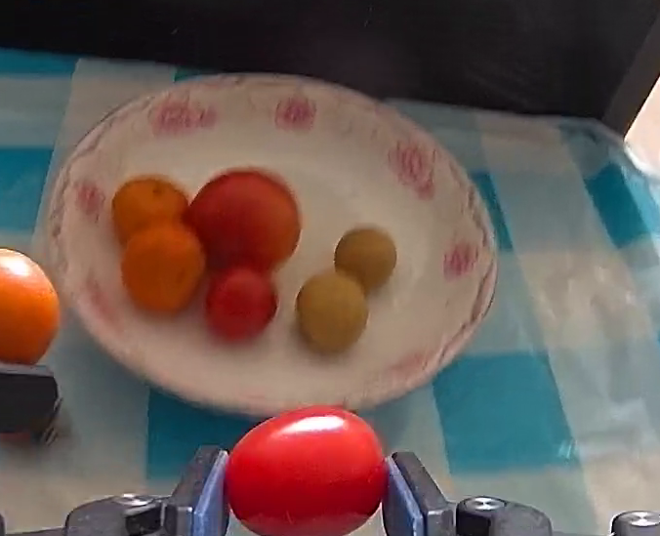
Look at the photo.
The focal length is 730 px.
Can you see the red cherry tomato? yes
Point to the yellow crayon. I don't see a yellow crayon.
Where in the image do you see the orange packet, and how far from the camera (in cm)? I can't find the orange packet in this picture.
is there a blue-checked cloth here yes
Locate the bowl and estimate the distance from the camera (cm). (433, 177), 31.6 centimeters
